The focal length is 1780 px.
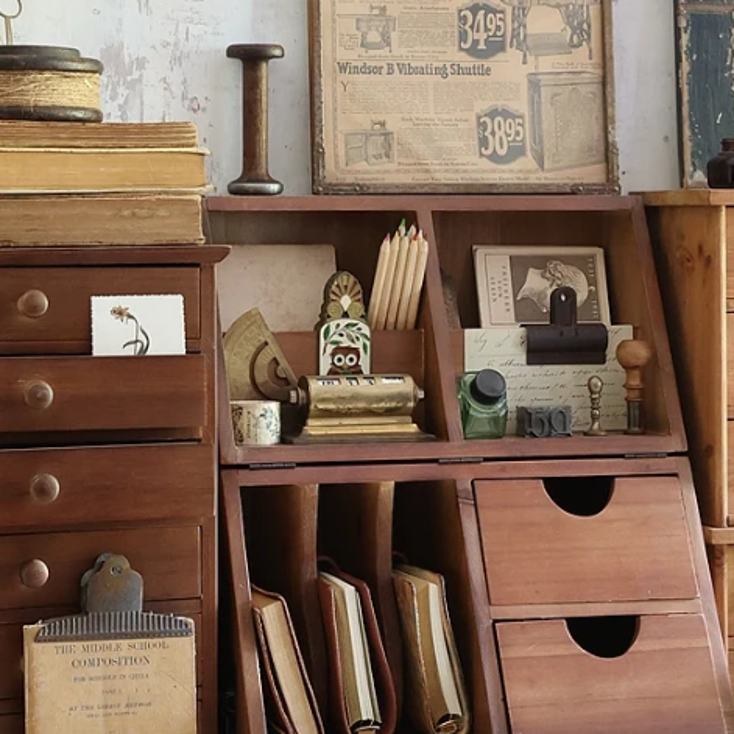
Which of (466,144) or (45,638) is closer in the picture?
(45,638)

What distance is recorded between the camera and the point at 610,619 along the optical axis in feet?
11.2

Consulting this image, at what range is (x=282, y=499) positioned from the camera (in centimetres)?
333

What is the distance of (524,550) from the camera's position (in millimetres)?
3263

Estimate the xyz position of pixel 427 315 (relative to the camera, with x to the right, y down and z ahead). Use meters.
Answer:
(0.12, -0.10, 3.46)

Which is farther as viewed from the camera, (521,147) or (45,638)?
(521,147)

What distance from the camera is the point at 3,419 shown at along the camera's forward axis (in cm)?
296

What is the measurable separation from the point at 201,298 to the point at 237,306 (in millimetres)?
423

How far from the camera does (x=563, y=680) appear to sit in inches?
125

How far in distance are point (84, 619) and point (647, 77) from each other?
1.67m

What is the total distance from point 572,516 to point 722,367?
405 mm

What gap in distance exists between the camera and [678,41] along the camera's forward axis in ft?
12.2

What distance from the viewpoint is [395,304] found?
3.49 meters

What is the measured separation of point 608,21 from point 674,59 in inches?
7.1

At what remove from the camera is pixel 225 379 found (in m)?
3.26

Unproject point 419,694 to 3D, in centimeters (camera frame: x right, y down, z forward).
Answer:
(10, 59, 324)

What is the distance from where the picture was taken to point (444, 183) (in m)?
3.61

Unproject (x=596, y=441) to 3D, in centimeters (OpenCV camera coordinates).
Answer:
(44, 14, 339)

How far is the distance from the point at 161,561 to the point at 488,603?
1.96ft

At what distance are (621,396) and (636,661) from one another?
601mm
